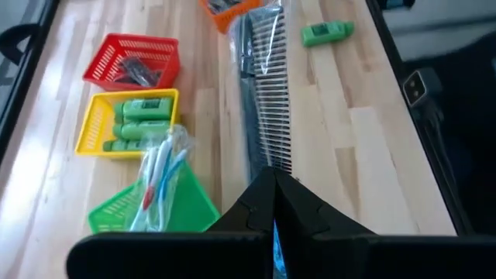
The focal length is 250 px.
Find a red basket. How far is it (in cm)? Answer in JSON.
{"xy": [156, 49], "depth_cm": 51.1}
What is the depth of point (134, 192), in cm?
36.1
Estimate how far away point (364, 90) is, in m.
0.481
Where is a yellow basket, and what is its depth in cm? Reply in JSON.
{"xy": [95, 135], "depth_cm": 45.3}
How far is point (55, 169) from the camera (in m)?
0.456
